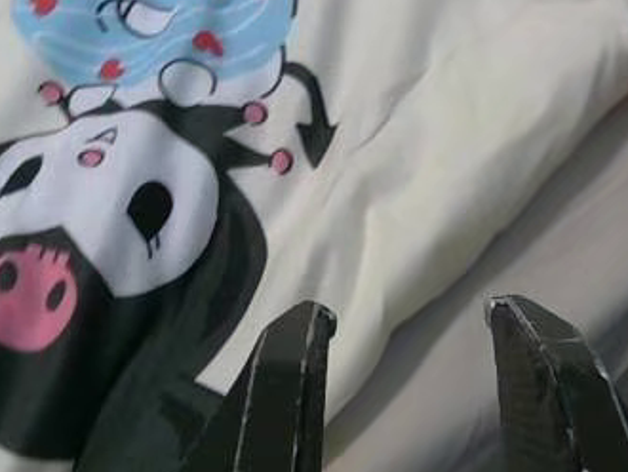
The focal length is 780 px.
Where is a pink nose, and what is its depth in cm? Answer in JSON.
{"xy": [25, 295], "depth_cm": 27.9}
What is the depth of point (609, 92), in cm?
31.8
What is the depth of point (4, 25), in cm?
35.3
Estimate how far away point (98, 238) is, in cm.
28.9
